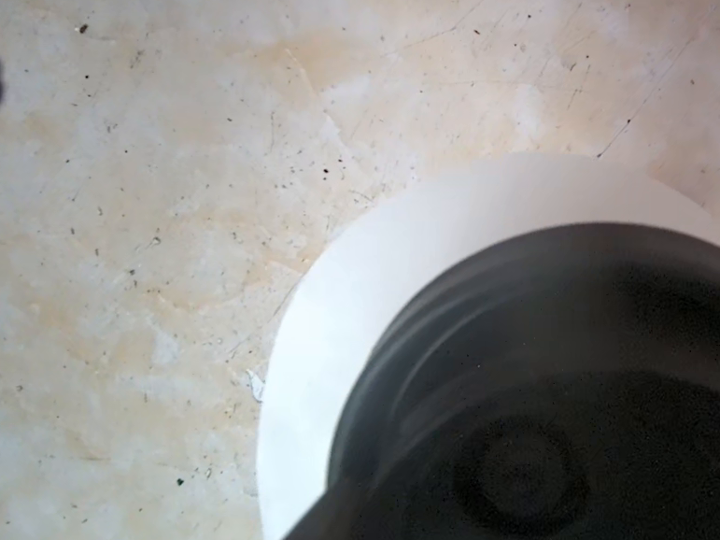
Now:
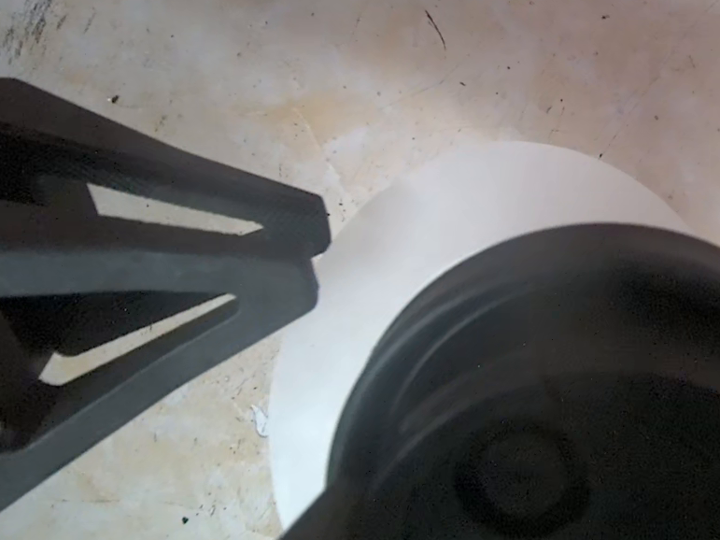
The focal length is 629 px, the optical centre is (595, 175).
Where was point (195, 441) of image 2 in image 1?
[188, 404]
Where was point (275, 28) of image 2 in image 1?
out of view
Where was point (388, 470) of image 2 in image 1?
on the gripper
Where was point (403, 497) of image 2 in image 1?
on the gripper
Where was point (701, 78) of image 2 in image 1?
out of view
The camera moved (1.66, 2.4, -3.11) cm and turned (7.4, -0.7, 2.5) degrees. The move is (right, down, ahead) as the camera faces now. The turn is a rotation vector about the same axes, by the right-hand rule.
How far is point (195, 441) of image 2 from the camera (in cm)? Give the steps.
In image 1: (188, 404)
Lens distortion: small, but non-square pixels can throw off triangulation
Depth by eye ≈ 32.7 cm
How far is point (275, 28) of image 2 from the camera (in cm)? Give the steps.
In image 1: out of view, so can't triangulate
Depth by eye ≈ 35.3 cm
